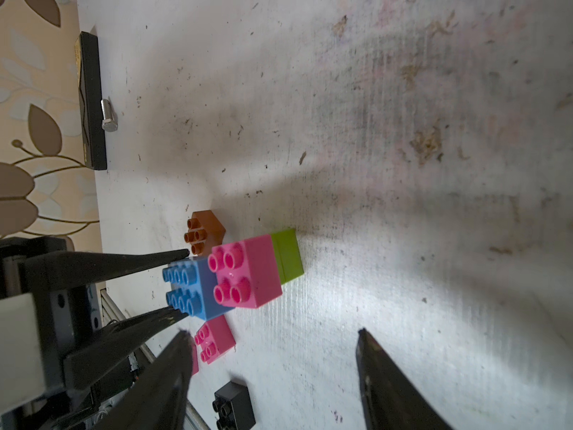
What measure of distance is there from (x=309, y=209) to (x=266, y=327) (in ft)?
0.338

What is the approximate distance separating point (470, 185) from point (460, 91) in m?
0.037

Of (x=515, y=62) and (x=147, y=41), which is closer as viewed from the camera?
(x=515, y=62)

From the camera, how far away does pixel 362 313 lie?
143 mm

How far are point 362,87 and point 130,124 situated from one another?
36.1 cm

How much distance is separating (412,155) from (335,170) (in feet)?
0.134

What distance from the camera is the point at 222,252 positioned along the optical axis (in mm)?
129

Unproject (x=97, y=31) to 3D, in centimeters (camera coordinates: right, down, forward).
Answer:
(-34.1, -30.8, 40.9)

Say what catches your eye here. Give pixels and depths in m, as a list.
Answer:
- orange brick [204, 230]: 0.216 m
- lime green brick [286, 256]: 0.156 m

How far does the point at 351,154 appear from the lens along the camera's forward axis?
136 mm

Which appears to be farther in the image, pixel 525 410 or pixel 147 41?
pixel 147 41

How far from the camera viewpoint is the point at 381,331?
137 mm

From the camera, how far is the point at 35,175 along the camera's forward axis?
53.6cm

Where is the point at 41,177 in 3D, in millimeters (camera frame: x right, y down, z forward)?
(-590, -83, 544)

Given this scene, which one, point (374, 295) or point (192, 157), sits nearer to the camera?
point (374, 295)

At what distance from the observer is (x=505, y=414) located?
107 mm

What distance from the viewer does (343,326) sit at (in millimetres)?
152

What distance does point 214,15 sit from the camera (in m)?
0.197
